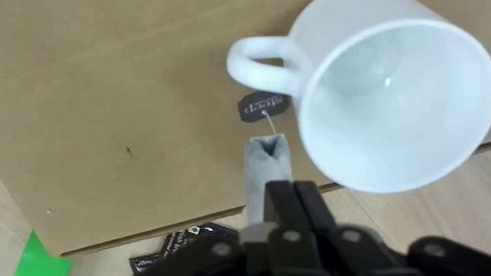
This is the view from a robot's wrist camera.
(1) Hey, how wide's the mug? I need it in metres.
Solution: approximately 0.069 meters
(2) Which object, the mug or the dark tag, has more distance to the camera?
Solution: the dark tag
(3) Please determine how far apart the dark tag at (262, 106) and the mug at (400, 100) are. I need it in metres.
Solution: approximately 0.079 meters
